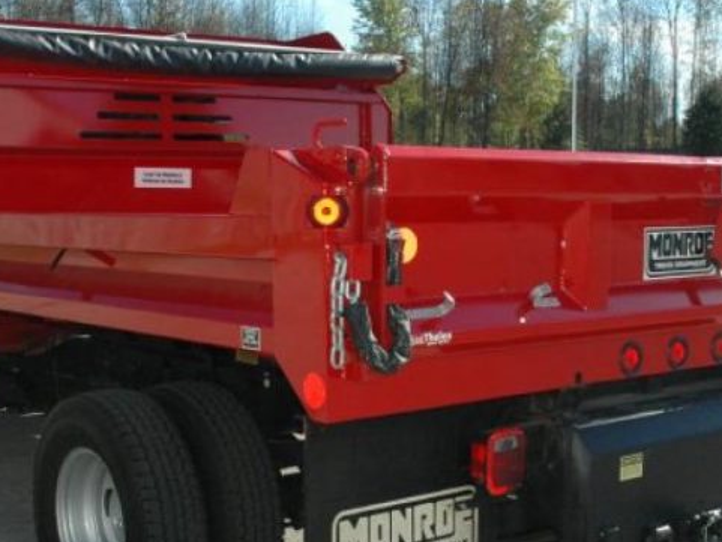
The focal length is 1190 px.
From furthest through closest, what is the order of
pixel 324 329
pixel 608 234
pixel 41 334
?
pixel 41 334 > pixel 608 234 > pixel 324 329

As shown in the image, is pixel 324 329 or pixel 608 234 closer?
pixel 324 329

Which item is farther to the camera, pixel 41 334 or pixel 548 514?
pixel 41 334

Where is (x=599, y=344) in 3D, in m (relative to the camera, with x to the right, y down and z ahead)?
(0.73, 0.23, 3.64)

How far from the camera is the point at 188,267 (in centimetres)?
363

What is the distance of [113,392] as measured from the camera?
4.12m

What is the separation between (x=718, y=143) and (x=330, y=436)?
49297 mm

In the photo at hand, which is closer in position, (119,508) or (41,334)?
(119,508)

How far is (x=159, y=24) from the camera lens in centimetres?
4457

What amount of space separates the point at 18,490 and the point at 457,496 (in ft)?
11.8

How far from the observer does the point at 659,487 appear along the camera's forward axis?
12.4ft

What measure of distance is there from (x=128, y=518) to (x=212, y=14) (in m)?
46.0

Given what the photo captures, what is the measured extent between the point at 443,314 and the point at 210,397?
1.15 metres

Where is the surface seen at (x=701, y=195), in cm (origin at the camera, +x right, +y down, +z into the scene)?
(111, -24, 391)

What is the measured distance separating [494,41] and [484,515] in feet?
181

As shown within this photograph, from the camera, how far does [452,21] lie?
201ft

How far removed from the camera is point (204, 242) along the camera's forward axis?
3.45m

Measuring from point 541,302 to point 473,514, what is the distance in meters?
0.68

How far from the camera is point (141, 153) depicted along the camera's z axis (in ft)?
19.8

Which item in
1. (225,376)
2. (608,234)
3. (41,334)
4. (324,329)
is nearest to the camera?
(324,329)

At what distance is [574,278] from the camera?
3.60 meters

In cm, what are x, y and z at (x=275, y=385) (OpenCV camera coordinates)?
(-31, 41, 424)

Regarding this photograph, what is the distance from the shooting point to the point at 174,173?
5953 millimetres
